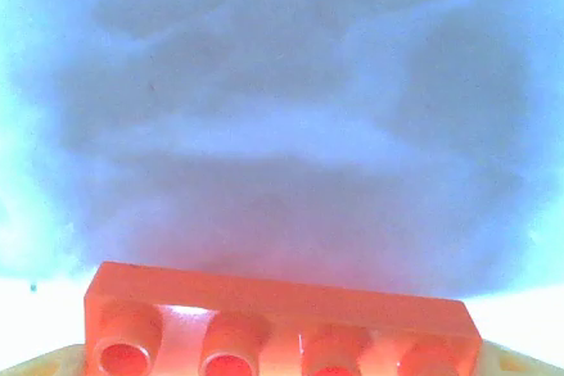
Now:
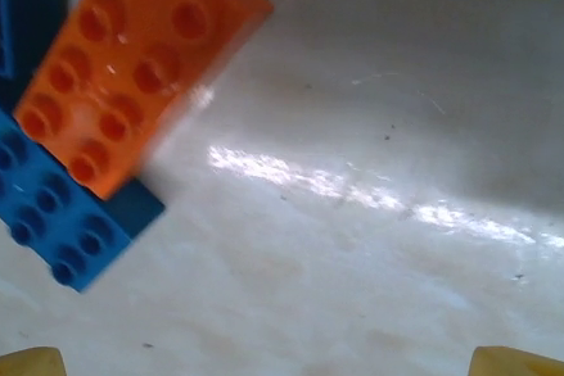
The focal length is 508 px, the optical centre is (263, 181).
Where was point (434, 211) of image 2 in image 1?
out of view
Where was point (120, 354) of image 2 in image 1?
out of view
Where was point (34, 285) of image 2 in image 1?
out of view
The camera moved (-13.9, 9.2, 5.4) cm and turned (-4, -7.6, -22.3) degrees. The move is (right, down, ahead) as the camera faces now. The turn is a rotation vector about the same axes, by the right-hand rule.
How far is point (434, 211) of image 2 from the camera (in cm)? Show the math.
Same point in image 1: out of view, so can't triangulate
Depth by eye ≈ 12.6 cm
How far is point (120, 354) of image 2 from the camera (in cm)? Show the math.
Same point in image 1: out of view, so can't triangulate
Depth by eye ≈ 18.6 cm
